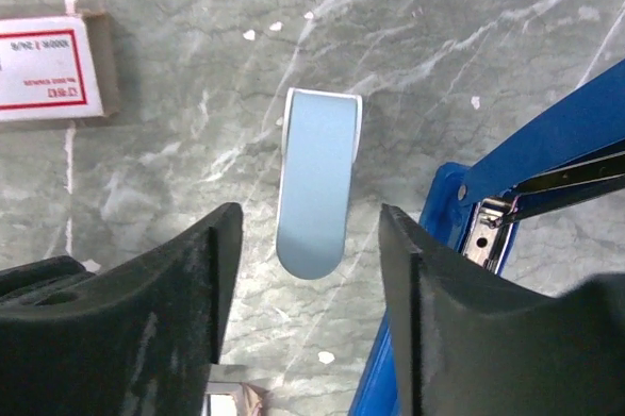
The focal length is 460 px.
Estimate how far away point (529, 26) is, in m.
0.18
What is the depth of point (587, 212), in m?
0.20
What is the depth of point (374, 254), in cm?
20.0
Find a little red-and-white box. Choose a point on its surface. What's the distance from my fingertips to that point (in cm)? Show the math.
Where the fingertips would meet: pixel (309, 216), depth ≈ 14.9 cm
Little red-and-white box: pixel (42, 76), depth ≈ 16.6 cm
Forward = object depth - fingertip depth = 16.6 - 14.9 = 1.7 cm
Right of the fingertips ≈ -9.8 cm
Down from the fingertips ≈ -4.8 cm
Straight-line distance = √(forward² + right² + down²) = √(1.7² + (-9.8)² + (-4.8)²) = 11.0 cm
